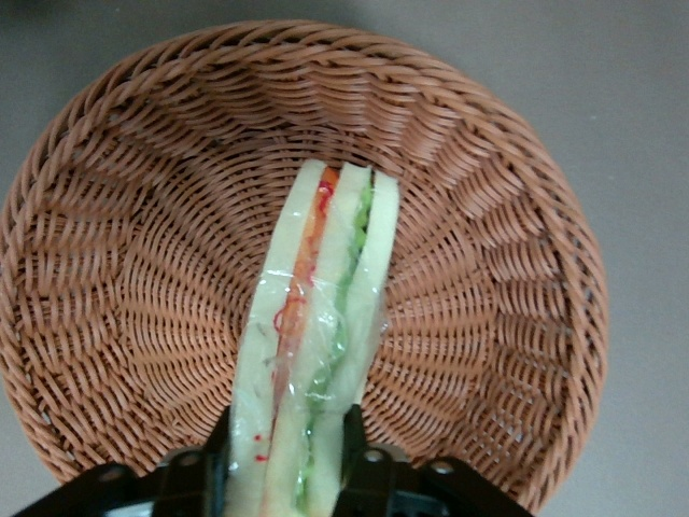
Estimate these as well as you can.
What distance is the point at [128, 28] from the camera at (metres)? 0.220 metres
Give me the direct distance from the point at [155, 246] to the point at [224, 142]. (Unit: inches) 2.7 inches
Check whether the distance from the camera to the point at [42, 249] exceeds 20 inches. no
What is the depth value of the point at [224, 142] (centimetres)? 21.2 centimetres
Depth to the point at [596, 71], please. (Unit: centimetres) 21.6 centimetres
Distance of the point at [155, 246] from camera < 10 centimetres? no
